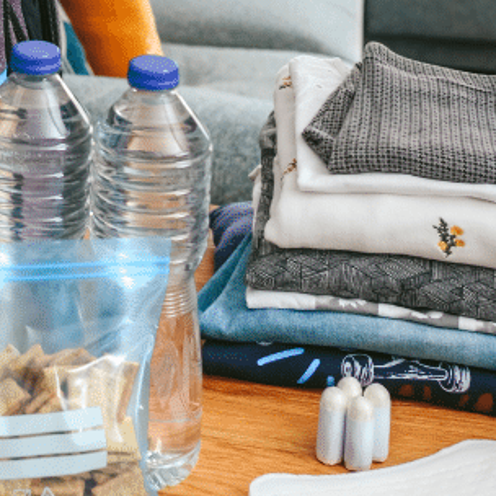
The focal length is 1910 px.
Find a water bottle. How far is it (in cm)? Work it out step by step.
Position in the image: (160, 206)
Opposite edges: (144, 56), (180, 480)
Span in pixels = sqrt((180 - 144)^2 + (480 - 56)^2) = 426 px
Real span: about 27.3 cm
Depth = focal length * real span / span in pixels = 1910 * 27.3 / 426 = 122.4 cm
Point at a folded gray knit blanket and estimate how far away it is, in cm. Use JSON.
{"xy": [410, 274], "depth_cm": 122.3}
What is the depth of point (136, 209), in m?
1.245
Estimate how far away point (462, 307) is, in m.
1.222
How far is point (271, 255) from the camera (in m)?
1.244
